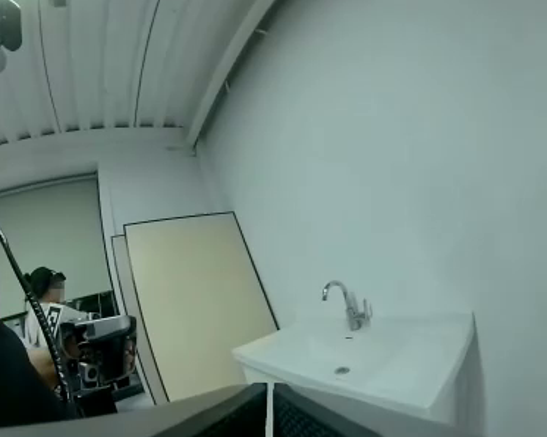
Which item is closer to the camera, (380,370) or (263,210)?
(380,370)

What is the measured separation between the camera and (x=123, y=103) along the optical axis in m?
1.84

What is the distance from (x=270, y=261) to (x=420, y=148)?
121.0 centimetres

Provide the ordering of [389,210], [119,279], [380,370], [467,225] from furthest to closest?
[119,279] → [389,210] → [467,225] → [380,370]

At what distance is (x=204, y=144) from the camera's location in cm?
246.3

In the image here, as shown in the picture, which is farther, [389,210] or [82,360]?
[389,210]

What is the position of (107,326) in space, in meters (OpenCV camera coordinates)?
(-0.254, 0.150, 0.259)

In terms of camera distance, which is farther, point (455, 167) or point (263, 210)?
point (263, 210)

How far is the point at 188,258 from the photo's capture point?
63.43 inches

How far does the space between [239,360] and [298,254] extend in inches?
29.16

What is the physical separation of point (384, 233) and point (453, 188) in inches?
13.48

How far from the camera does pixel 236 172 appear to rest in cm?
195.7

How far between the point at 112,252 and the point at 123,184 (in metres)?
0.71

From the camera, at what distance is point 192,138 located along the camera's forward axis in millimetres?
2435

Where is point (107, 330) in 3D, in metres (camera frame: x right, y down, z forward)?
(-0.254, 0.157, 0.256)

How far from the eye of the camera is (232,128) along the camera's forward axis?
1.97 meters

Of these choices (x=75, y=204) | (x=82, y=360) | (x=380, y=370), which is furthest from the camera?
(x=75, y=204)

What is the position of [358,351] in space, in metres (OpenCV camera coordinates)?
(0.328, 0.484, 0.697)

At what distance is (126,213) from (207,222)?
2.694 feet

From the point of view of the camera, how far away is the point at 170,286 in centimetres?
142.7

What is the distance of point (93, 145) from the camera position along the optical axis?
6.344 feet

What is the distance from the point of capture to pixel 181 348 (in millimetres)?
1210

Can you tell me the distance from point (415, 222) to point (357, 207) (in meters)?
0.29
